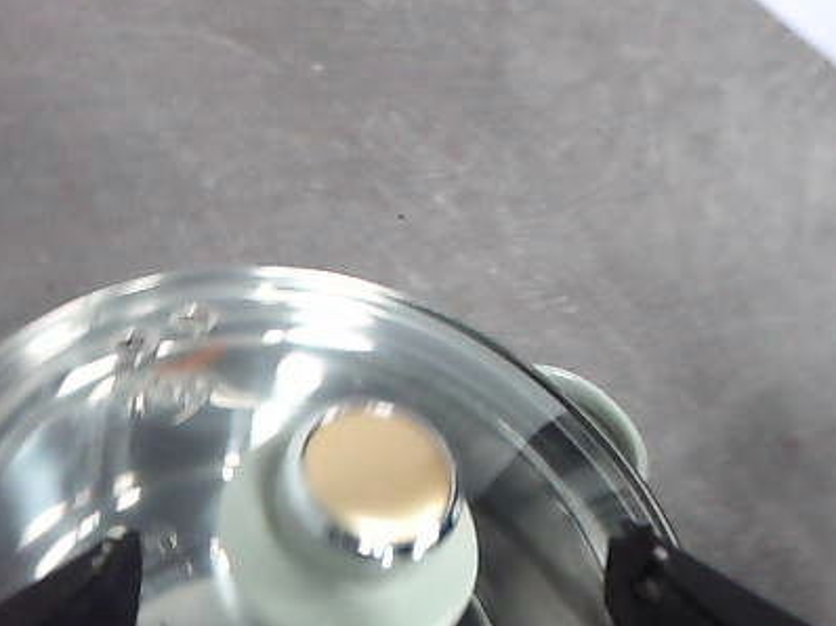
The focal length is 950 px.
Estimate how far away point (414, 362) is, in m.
0.350
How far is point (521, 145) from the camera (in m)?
0.709
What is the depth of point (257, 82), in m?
0.669
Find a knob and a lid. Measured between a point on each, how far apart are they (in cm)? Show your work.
Knob: pixel (353, 532), depth ≈ 22.4 cm
Lid: pixel (255, 511), depth ≈ 24.8 cm
Offset in the image plane ≈ 2.6 cm
Depth offset = 24.8 - 22.4 = 2.4 cm
Distance = √(offset in the image plane² + depth offset²) = √(2.6² + 2.4²) = 3.5 cm
